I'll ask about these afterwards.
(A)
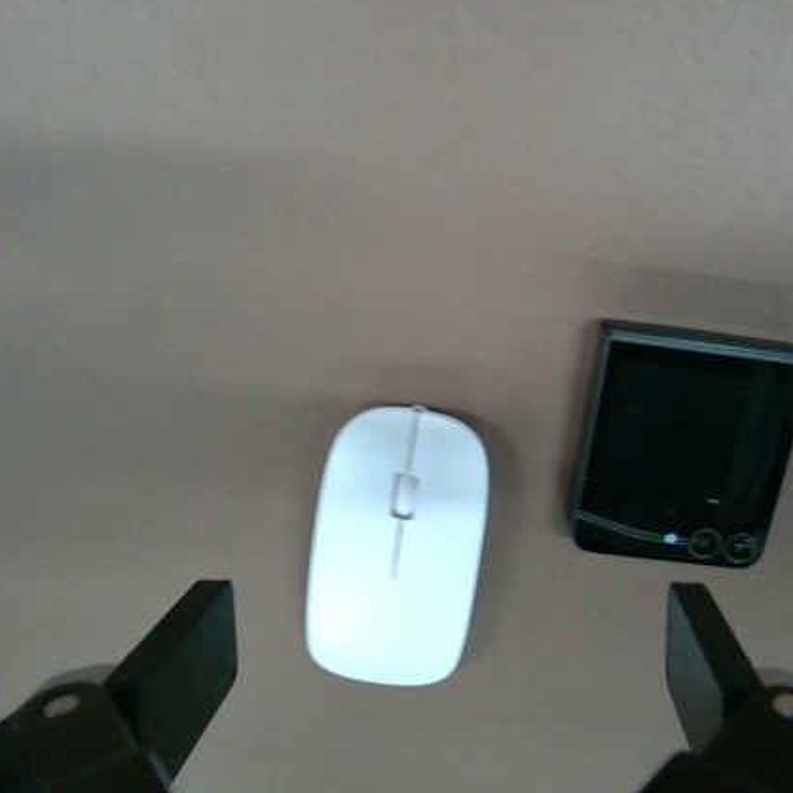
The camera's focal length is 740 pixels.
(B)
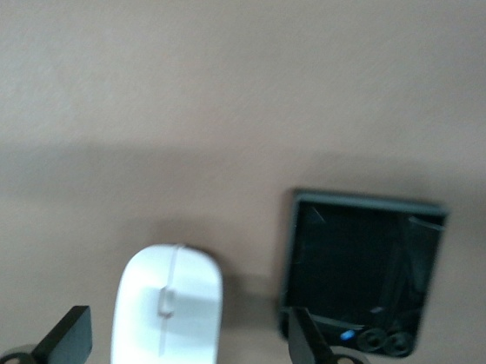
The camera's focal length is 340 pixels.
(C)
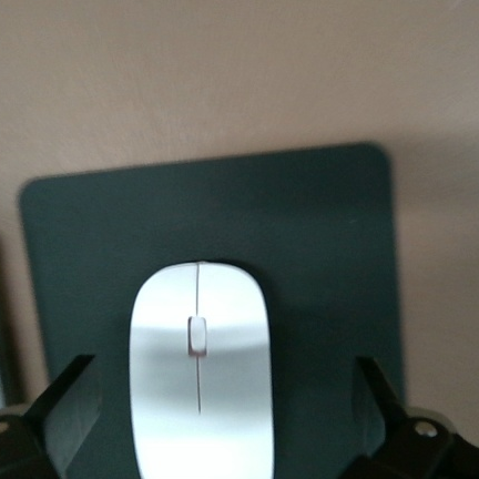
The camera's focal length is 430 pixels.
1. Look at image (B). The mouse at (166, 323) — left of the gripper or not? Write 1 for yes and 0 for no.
1
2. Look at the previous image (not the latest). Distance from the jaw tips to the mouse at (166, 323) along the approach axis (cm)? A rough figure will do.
1
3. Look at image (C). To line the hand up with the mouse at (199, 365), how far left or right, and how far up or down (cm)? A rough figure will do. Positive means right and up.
[-1, 1]
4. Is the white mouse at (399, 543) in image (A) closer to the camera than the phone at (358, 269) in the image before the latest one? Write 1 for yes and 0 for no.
0
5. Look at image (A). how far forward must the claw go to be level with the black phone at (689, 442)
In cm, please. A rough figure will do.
9
